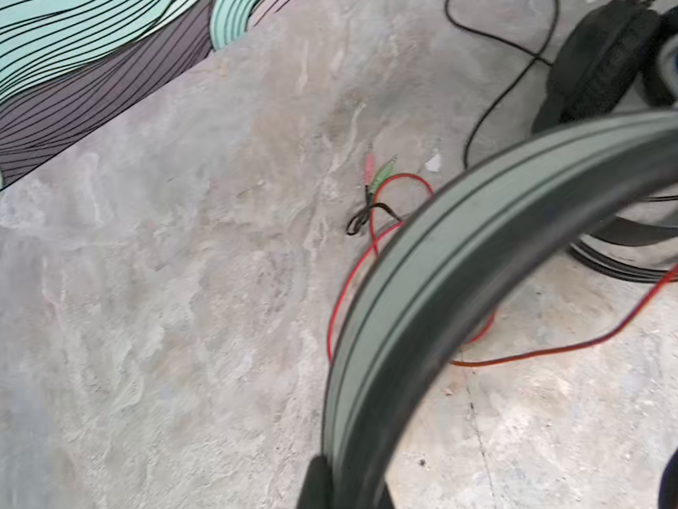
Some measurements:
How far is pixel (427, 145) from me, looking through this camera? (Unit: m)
Approx. 0.453 metres.
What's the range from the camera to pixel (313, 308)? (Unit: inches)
Approx. 16.8 inches.
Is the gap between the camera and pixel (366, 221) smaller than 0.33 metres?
Nope.
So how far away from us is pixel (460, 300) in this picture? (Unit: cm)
Approx. 6.7 centimetres.
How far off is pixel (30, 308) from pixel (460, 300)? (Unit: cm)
Approx. 58.0 centimetres.
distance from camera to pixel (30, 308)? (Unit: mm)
Approx. 507 millimetres.
